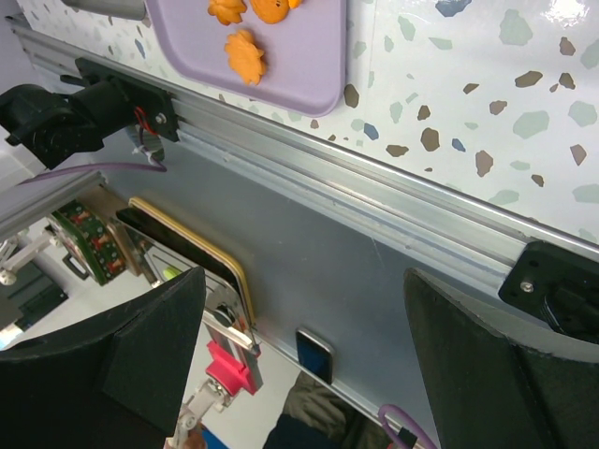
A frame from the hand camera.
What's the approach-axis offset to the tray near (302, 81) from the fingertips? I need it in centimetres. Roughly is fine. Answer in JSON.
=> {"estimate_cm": 21}
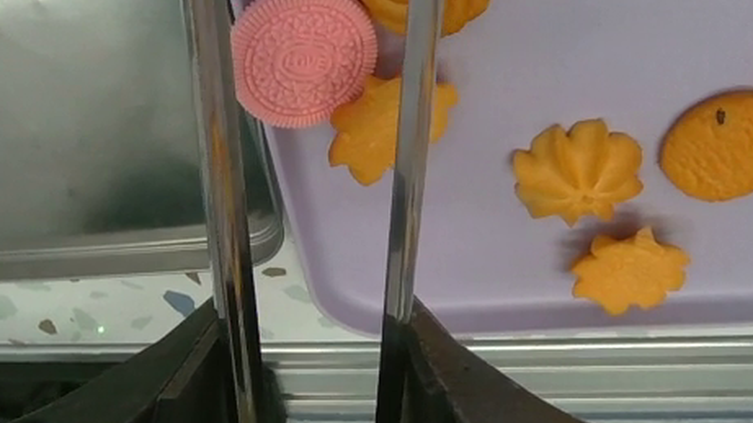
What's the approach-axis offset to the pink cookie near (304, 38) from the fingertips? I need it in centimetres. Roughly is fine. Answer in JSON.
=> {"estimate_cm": 7}
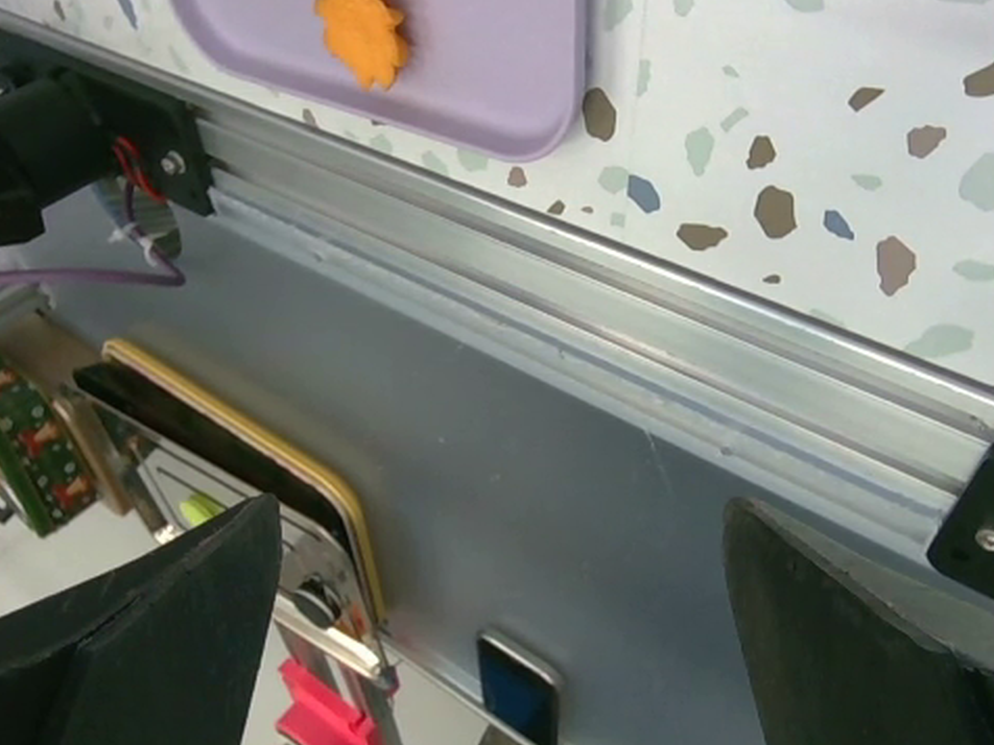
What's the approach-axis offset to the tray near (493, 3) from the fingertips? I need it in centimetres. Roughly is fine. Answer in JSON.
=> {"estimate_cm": 21}
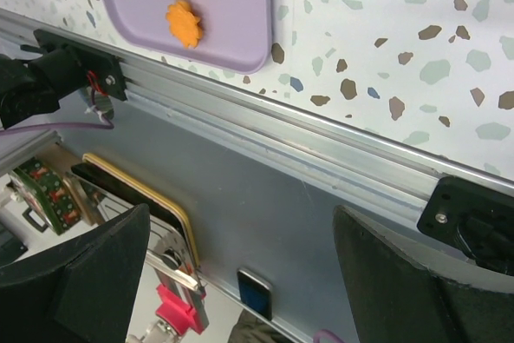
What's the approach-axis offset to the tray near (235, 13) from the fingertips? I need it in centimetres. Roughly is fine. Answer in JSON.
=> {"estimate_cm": 21}
